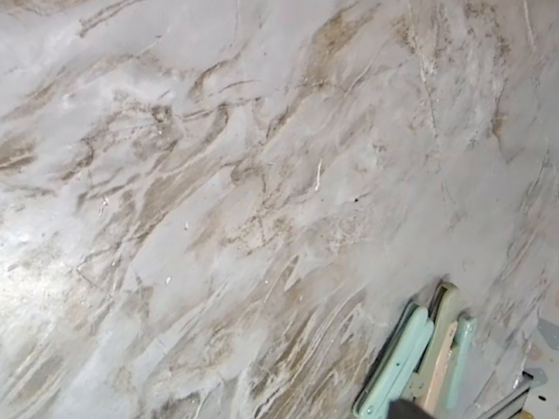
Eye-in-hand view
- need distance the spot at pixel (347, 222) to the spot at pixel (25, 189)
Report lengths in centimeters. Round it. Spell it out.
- twenty-two centimetres
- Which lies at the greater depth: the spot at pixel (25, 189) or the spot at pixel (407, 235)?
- the spot at pixel (407, 235)
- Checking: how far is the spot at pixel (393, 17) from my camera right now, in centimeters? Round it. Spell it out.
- thirty-two centimetres
